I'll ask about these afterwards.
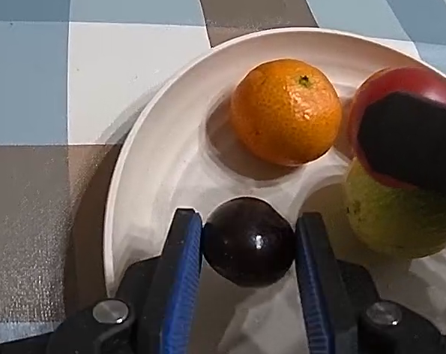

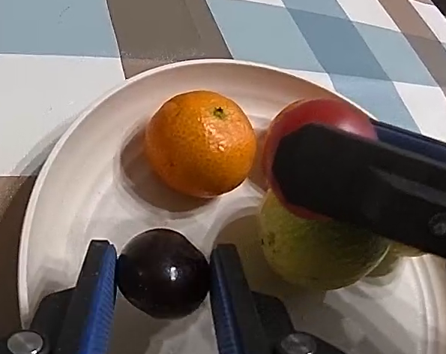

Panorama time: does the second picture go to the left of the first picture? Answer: no
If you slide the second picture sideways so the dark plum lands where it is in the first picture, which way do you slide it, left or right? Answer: right
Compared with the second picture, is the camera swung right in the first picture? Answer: no
